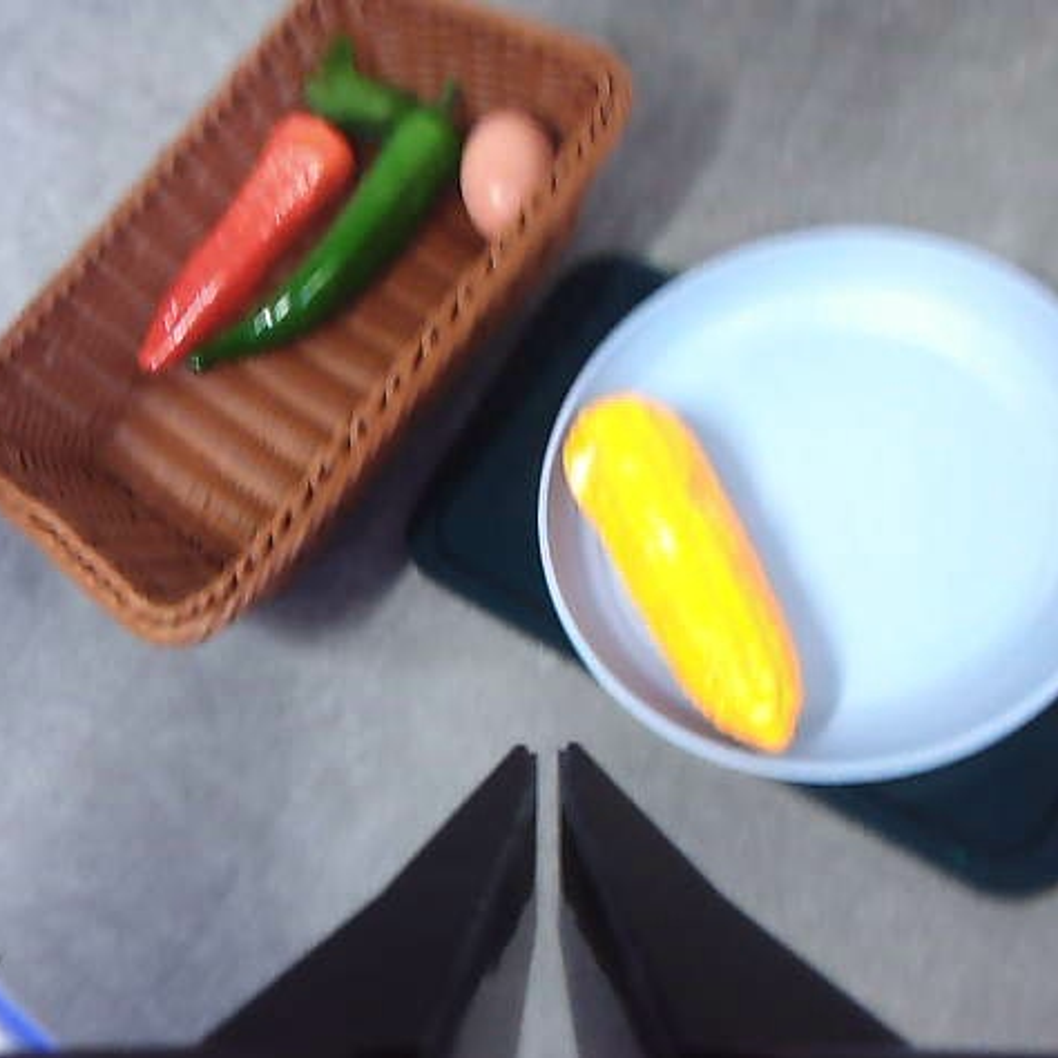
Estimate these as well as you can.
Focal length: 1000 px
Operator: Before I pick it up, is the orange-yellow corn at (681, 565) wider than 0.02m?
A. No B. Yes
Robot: B.
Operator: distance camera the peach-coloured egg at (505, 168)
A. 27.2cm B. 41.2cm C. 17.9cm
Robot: B.
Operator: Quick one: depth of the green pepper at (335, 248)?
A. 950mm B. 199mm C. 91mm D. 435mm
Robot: D.
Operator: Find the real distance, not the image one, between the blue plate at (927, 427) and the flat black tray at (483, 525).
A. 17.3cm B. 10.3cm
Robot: A.
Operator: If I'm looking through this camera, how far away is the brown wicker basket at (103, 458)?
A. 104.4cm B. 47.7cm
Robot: B.
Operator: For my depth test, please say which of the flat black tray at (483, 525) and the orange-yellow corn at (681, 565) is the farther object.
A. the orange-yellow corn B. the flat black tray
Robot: B.
